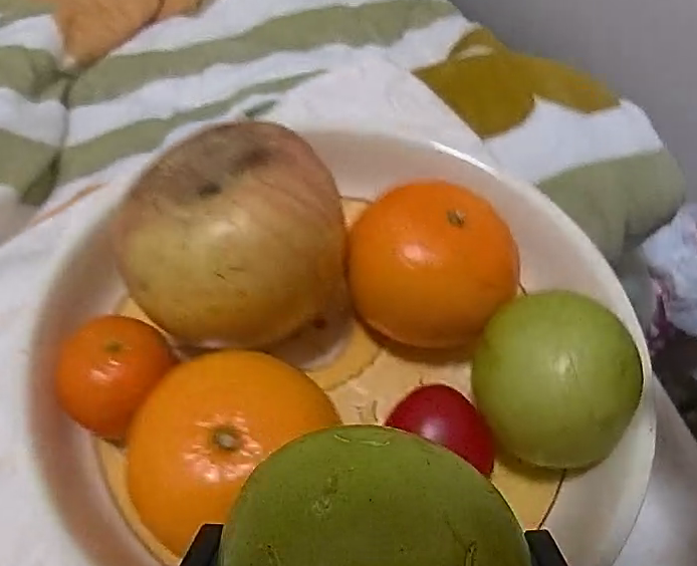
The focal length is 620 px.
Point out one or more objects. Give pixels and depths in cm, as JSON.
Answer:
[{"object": "large apple", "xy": [232, 231], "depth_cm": 15.9}, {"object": "cream plate", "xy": [620, 491], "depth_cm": 15.6}, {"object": "pale green fruit", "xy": [557, 380], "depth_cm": 15.4}]

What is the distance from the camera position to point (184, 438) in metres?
0.135

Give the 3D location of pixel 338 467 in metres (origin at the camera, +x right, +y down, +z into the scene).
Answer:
(-0.002, 0.027, 0.090)

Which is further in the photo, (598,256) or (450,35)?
(450,35)

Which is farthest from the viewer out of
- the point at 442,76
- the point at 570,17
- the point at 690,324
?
the point at 570,17

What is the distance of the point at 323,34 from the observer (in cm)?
66.0

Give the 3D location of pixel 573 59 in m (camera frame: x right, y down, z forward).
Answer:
(0.306, -0.322, 0.788)

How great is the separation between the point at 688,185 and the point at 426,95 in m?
0.547

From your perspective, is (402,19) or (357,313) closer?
(357,313)

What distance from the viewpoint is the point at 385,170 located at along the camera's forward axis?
0.239 metres

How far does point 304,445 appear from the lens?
0.098 metres

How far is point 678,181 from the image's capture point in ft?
1.545

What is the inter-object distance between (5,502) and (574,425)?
177 millimetres

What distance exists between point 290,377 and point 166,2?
692mm

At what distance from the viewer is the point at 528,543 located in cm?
9.9

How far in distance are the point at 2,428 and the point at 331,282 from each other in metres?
0.124

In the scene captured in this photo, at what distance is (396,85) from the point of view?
0.961 ft

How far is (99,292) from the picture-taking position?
0.657 ft
